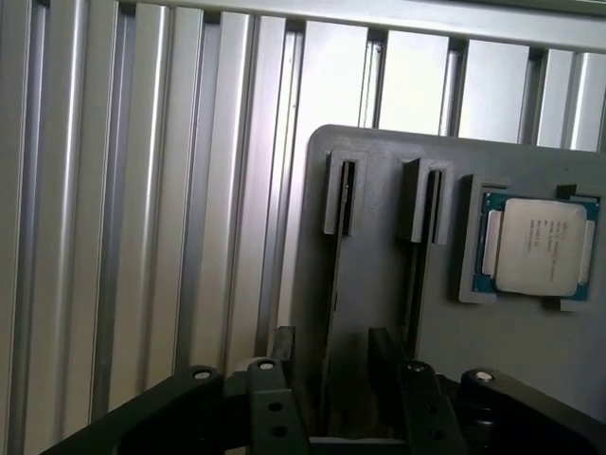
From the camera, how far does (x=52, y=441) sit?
0.603 feet

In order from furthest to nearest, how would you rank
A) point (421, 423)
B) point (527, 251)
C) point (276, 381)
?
point (527, 251)
point (276, 381)
point (421, 423)

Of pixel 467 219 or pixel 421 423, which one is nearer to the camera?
pixel 421 423

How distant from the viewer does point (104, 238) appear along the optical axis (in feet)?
0.597

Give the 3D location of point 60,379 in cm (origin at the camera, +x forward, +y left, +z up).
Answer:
(18.3, 12.0, -7.3)

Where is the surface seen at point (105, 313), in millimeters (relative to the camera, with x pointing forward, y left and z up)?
(184, 98, -40)

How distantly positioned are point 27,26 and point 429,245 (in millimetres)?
210

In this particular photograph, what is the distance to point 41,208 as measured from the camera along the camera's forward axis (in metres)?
0.180

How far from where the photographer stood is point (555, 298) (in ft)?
0.558

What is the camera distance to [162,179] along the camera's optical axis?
181 mm

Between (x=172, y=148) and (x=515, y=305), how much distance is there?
0.182 m

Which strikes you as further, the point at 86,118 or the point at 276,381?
the point at 86,118

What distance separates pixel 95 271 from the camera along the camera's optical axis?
0.182 meters

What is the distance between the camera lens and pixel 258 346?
0.609ft

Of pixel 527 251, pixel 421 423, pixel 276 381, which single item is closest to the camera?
pixel 421 423

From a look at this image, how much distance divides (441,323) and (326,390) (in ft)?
0.207

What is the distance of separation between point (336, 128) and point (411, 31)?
0.202ft

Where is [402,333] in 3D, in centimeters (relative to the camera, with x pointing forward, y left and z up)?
(17.6, -4.8, -4.8)

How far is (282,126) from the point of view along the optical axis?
0.181 meters

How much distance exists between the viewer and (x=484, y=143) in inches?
6.91

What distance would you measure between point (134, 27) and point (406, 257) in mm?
171

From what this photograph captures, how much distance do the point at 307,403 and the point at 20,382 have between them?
0.143 metres
